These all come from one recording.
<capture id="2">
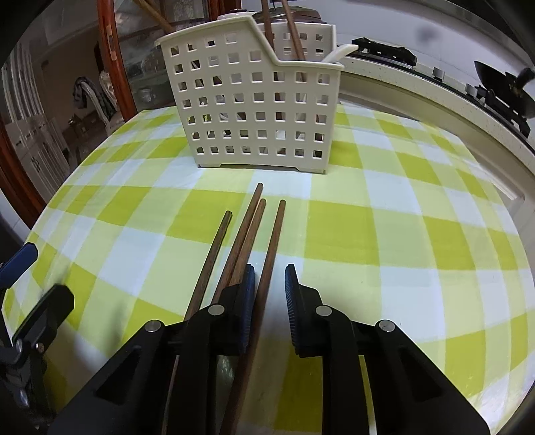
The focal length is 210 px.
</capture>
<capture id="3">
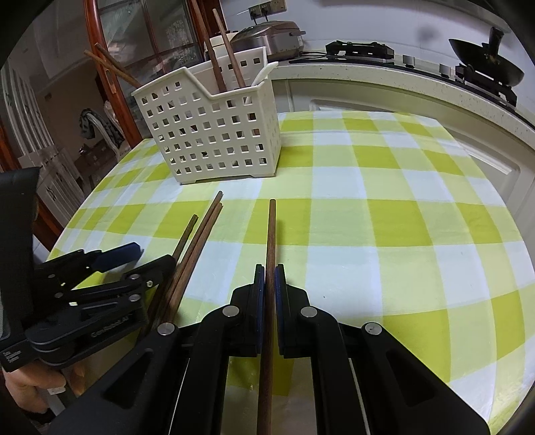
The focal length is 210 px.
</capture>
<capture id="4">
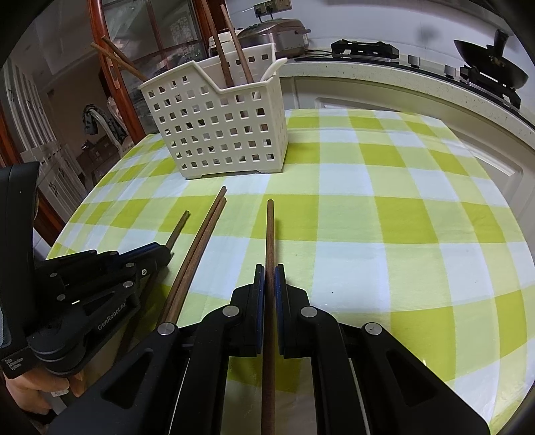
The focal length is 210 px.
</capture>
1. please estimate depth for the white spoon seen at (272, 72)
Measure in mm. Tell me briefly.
Roughly 166 mm.
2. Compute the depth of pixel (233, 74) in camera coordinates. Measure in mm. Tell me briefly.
Maybe 213 mm.
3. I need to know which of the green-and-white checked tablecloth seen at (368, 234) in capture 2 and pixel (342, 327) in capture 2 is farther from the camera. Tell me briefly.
The green-and-white checked tablecloth seen at (368, 234) in capture 2 lies farther out.
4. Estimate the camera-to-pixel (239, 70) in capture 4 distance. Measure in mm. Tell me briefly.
Looks like 209 mm.
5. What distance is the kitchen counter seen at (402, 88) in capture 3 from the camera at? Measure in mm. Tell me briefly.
Close to 300 mm.
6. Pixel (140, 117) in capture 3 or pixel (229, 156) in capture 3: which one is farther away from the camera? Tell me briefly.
Pixel (140, 117) in capture 3 is more distant.
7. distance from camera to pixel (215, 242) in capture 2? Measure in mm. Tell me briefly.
I'd estimate 151 mm.
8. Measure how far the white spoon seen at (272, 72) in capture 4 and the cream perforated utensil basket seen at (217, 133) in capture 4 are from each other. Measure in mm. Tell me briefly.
roughly 89 mm
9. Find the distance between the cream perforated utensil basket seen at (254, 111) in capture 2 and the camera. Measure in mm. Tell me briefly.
155 mm.
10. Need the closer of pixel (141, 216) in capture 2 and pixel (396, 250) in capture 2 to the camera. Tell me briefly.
Pixel (396, 250) in capture 2 is closest.
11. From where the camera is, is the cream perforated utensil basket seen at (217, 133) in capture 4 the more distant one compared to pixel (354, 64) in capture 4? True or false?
false
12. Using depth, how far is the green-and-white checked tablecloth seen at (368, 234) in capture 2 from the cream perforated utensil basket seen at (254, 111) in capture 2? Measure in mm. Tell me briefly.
My estimate is 137 mm.
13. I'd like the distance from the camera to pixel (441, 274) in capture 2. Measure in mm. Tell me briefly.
Maybe 119 mm.
